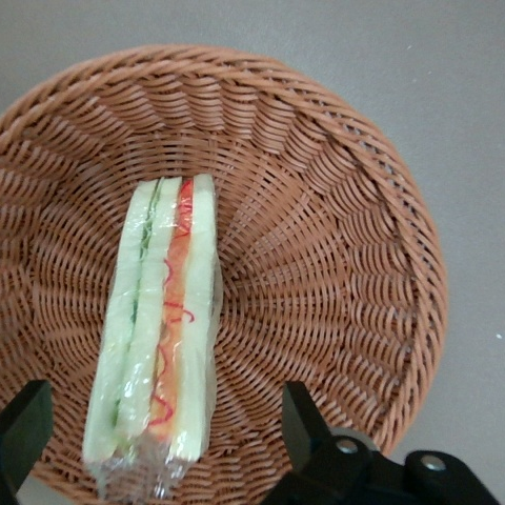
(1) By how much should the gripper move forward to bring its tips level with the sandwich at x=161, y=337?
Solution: Along the gripper's pointing direction, the sandwich at x=161, y=337 lies ahead of the fingertips by 2.5 centimetres.
